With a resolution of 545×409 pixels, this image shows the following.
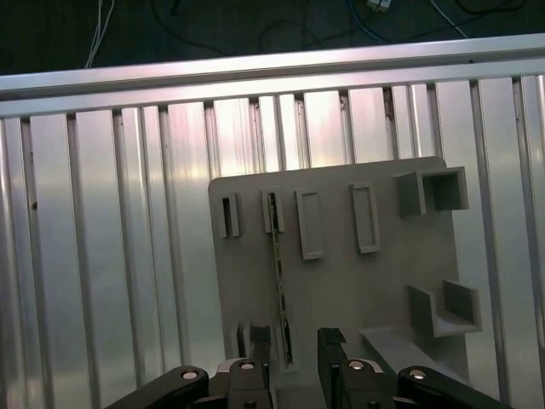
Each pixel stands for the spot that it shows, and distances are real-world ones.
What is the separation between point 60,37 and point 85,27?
0.089 meters

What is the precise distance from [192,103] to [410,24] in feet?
3.758

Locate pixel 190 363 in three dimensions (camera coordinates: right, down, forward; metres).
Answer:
(-0.070, 0.133, 0.289)

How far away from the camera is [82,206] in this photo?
0.958 ft

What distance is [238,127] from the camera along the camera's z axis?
0.968 feet

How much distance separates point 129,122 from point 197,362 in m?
0.216

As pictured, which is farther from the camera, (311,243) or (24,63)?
(24,63)

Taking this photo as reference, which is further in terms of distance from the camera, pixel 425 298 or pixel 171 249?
pixel 171 249

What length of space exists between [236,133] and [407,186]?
5.89 inches

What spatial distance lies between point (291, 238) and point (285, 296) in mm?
49

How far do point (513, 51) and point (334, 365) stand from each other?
0.333 metres

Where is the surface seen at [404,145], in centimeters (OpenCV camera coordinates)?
(11.9, -5.7, 29.8)

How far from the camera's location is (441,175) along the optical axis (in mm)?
270

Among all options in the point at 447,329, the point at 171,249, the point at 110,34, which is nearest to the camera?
the point at 447,329

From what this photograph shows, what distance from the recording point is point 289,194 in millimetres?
285

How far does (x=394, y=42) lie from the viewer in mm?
1139

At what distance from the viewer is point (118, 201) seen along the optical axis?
29.1cm

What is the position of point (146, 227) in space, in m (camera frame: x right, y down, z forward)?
(-0.107, 0.016, 0.292)

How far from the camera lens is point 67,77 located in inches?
11.35

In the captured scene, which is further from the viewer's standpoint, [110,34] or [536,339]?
[110,34]

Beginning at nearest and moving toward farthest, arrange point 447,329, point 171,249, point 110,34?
point 447,329 → point 171,249 → point 110,34

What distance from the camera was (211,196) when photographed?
0.288m

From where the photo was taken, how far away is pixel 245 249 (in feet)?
0.936
